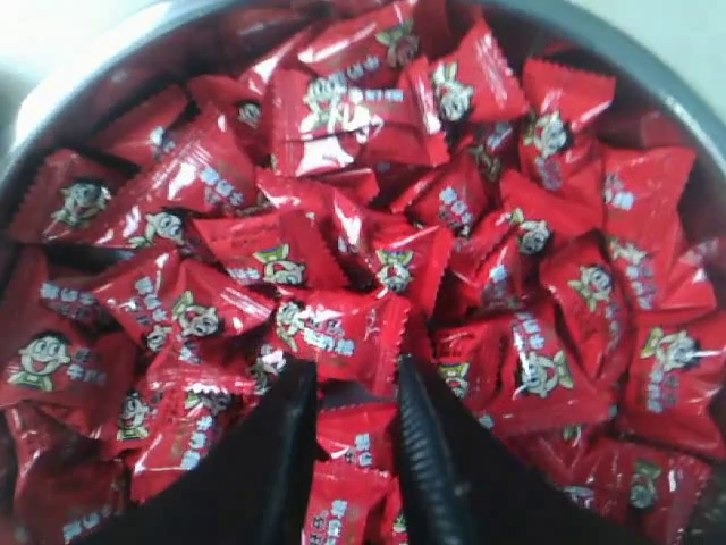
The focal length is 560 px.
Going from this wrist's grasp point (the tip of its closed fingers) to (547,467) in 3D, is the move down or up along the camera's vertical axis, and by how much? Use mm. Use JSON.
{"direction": "down", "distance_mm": 32}

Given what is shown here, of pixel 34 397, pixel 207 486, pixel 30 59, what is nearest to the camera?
pixel 207 486

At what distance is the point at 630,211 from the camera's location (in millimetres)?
154

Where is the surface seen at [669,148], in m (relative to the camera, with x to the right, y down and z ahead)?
(0.081, -0.026, 0.148)

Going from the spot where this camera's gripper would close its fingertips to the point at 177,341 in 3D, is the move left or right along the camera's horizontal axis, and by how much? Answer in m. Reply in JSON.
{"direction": "left", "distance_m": 0.050}

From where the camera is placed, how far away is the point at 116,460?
0.18 meters

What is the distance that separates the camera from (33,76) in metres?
0.18

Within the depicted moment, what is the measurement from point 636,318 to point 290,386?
0.12m

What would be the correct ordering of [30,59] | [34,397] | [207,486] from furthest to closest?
1. [30,59]
2. [34,397]
3. [207,486]

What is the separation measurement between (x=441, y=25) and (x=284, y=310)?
0.09 metres

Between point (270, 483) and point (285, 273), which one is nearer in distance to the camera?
point (270, 483)

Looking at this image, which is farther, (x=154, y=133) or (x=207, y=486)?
(x=154, y=133)

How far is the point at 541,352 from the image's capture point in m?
0.16

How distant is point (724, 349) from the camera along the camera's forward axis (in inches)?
6.16

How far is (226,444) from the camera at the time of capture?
8.1 cm

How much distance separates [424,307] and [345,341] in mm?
24

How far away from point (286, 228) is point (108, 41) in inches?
2.58

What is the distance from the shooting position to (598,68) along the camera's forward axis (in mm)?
146

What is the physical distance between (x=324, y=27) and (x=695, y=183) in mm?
107

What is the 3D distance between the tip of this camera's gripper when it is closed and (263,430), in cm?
3.8

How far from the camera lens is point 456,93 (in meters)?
0.15

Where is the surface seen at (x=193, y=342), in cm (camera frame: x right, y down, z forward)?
(-4.6, 2.6, 15.3)

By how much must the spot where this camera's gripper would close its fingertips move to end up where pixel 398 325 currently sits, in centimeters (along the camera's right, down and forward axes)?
(1.0, -1.2, 2.8)

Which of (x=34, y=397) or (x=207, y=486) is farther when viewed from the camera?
(x=34, y=397)

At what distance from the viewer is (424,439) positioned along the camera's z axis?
90mm

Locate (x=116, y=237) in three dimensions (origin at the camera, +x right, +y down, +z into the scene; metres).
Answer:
(-0.070, -0.003, 0.160)

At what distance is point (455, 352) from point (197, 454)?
78 millimetres
